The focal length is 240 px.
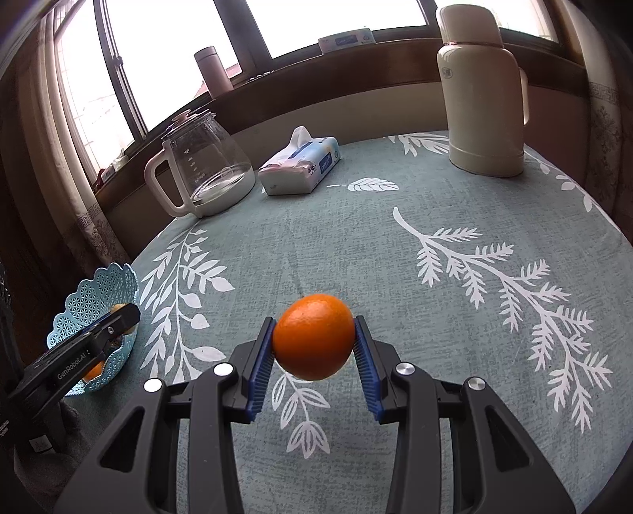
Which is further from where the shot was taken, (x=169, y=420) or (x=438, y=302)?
(x=438, y=302)

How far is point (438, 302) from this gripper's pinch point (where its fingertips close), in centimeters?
9.3

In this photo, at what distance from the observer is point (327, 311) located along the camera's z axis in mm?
103

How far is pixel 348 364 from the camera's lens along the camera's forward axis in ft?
0.493

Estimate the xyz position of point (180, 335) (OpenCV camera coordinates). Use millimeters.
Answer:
(-140, 78, 218)

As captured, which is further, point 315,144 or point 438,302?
point 315,144

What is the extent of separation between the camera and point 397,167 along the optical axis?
12.92 inches

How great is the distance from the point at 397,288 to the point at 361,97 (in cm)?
48.7

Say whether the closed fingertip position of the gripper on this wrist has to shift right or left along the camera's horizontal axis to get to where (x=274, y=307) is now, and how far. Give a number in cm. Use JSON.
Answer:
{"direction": "left", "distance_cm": 3.6}

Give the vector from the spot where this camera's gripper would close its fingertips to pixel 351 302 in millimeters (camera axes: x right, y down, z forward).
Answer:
(28, -4, 58)

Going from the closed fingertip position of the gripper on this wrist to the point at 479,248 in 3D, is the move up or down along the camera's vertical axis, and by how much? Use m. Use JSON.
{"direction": "up", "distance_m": 0.048}

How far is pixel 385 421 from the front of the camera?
0.063 metres

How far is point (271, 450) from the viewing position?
0.387ft

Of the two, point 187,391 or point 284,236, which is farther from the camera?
point 284,236

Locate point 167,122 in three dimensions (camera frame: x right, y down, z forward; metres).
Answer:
(-0.539, -0.507, 0.666)

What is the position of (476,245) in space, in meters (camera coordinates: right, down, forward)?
(0.143, -0.014, 0.180)

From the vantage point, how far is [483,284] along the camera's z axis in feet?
0.498

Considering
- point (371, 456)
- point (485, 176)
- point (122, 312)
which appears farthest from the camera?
point (485, 176)

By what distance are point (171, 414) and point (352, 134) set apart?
598mm

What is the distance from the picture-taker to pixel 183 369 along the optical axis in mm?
184

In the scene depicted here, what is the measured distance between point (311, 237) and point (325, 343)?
17.7 centimetres

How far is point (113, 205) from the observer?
0.753 meters

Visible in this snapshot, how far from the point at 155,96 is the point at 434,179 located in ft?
3.206

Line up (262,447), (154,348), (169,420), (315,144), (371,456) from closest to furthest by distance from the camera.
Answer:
(169,420), (371,456), (262,447), (154,348), (315,144)

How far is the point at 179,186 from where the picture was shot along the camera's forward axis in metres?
0.392

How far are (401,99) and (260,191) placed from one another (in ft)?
1.271

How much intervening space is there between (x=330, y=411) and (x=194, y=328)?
161 millimetres
